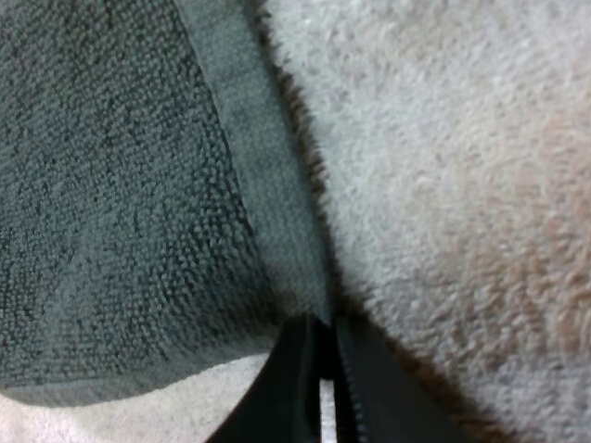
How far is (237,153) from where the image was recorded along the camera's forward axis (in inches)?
4.67

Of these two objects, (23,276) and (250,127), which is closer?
(250,127)

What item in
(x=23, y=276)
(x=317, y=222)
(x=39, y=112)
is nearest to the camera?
(x=317, y=222)

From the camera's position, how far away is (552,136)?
0.083 meters

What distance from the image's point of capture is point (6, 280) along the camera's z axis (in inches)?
7.17

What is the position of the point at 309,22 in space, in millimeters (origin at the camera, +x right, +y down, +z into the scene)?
(3, -37, 107)

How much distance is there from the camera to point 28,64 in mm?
154

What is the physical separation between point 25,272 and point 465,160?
14.3 cm

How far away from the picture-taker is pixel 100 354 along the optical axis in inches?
6.33

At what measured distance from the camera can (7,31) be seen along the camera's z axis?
15.7cm

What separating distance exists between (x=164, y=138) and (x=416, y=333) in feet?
0.238

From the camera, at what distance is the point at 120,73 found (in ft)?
0.446

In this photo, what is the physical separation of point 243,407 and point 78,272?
103 millimetres

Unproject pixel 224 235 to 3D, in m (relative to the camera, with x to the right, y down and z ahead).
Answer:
(-0.016, 0.003, 0.125)

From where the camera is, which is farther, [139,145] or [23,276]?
[23,276]

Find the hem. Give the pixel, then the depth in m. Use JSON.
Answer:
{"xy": [277, 221], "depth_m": 0.116}

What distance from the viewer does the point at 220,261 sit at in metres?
0.127
